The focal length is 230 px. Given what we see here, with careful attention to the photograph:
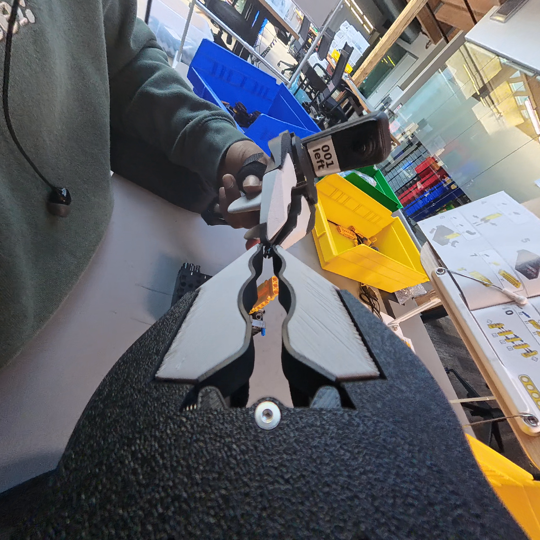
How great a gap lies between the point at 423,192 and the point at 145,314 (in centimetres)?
560.9

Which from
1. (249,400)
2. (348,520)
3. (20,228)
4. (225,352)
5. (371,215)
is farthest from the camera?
(371,215)

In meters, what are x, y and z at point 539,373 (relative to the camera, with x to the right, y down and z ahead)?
(0.309, 0.118, 0.260)

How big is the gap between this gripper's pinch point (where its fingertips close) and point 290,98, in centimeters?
69.3

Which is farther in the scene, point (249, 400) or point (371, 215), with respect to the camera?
point (371, 215)

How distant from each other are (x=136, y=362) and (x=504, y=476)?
0.524 meters

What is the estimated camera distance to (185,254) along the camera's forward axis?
293 mm

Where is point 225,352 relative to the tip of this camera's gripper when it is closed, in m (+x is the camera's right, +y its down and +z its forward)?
(-0.014, 0.040, -0.082)

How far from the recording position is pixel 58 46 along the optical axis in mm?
159

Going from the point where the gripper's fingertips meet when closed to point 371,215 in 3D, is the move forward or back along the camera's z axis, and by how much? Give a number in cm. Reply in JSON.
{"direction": "forward", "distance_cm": 46.4}

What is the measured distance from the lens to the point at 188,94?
11.11 inches

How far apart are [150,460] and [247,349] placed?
0.034m

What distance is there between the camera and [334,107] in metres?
3.083

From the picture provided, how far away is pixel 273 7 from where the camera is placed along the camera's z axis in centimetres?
213.5

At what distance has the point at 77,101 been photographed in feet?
0.603

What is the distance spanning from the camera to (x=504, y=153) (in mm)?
3625

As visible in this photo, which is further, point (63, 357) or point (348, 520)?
point (63, 357)

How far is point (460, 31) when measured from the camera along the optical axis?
463.8 centimetres

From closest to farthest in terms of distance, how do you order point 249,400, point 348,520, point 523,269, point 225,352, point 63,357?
point 348,520 → point 225,352 → point 63,357 → point 249,400 → point 523,269

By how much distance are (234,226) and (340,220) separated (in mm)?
430

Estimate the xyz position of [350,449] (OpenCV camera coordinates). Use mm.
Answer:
(17, 37, 47)

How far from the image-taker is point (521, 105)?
361.9 cm

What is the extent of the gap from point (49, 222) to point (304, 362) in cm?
21.1

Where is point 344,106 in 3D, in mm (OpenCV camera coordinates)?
(1169, -2574, 3559)

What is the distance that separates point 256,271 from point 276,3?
3.227 metres

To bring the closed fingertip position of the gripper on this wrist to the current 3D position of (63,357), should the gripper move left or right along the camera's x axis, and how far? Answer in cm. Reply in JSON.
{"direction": "left", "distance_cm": 16.3}

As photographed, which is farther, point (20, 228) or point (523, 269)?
point (523, 269)
